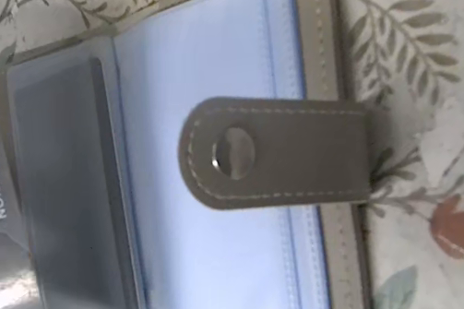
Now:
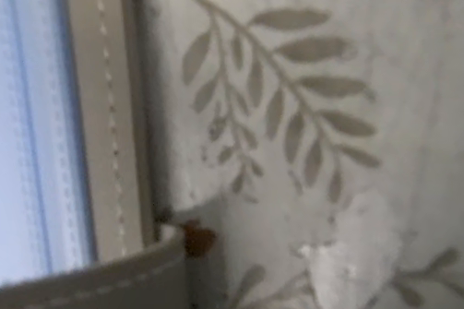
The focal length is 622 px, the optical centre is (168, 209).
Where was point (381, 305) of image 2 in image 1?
[460, 162]
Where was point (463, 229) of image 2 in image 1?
out of view
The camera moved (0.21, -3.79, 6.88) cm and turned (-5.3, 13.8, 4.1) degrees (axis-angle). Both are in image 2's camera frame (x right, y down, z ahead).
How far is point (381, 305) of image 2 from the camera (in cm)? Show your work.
In image 1: (460, 162)
Lens distortion: small, but non-square pixels can throw off triangulation
Depth by eye ≈ 7.8 cm
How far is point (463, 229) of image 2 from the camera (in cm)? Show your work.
In image 1: out of view, so can't triangulate
Depth by eye ≈ 7.1 cm
